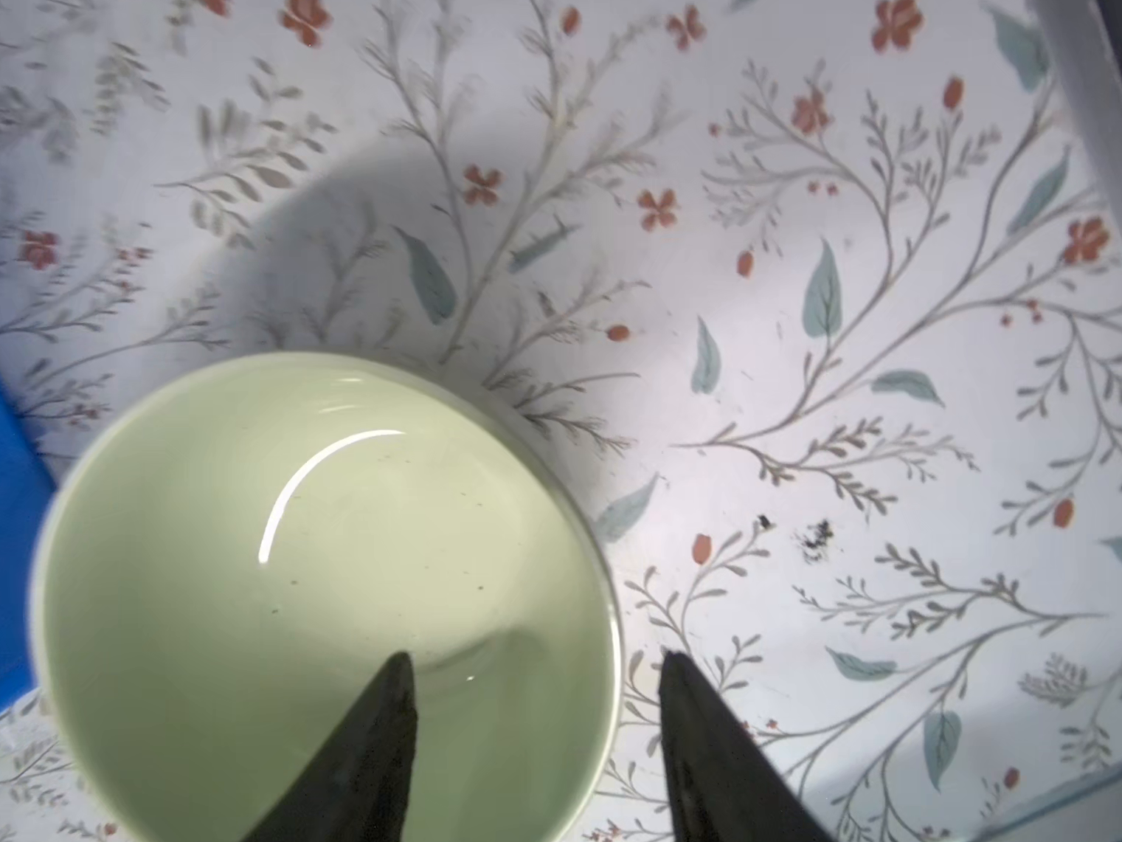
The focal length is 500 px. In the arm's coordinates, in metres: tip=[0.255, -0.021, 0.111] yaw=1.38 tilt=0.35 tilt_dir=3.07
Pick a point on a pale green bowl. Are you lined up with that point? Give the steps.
Pale green bowl: pixel (303, 518)
Spot straight below the gripper: (546, 507)
Gap right in the picture ≈ -0.093 m
Gap up in the picture ≈ -0.004 m
Picture right, in the arm's axes = (cos(yaw), sin(yaw)) = (cos(1.38), sin(1.38)) = (0.190, 0.982)
Picture up, in the arm's axes = (-sin(yaw), cos(yaw)) = (-0.982, 0.190)
Move = gap right * picture right + gap up * picture up = -0.093 * (0.190, 0.982) + (-0.004) * (-0.982, 0.190) = (-0.014, -0.092) m
New position = tip + move = (0.255, -0.021) + (-0.014, -0.092) = (0.241, -0.113) m
Distance to move = sqrt((-0.014)^2 + (-0.092)^2) = 0.093 m
Lined up (within 0.02 m)? 0.093 >= 0.02, so no
